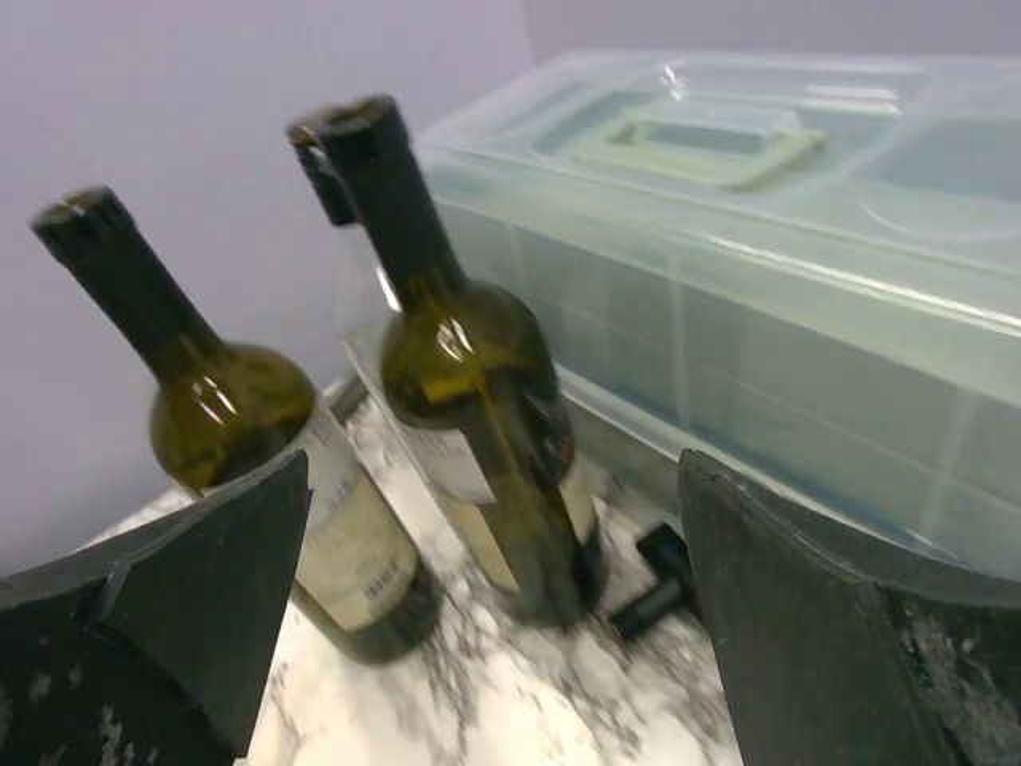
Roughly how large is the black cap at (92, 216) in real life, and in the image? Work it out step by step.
True span ≈ 2.8 cm
Edges: (46, 246), (119, 200)
Apparent span = √((119 - 46)² + (246 - 200)²) = 86 px
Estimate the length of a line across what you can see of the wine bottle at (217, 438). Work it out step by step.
True span ≈ 6.9 cm
Edges: (176, 481), (292, 364)
Apparent span = √((292 - 176)² + (481 - 364)²) = 165 px
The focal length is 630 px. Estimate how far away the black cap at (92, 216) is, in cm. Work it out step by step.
Distance = focal length · true span / apparent span = 630 · 2.8 / 86 = 20.5 cm
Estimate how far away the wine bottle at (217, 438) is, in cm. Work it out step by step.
Distance = focal length · true span / apparent span = 630 · 6.9 / 165 = 26.3 cm
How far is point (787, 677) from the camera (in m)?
0.088
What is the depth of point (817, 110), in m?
0.292
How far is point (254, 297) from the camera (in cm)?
56.7
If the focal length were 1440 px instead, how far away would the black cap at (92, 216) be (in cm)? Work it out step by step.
Distance = focal length · true span / apparent span = 1440 · 2.8 / 86 = 46.9 cm
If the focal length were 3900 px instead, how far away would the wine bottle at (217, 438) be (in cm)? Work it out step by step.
Distance = focal length · true span / apparent span = 3900 · 6.9 / 165 = 163.1 cm
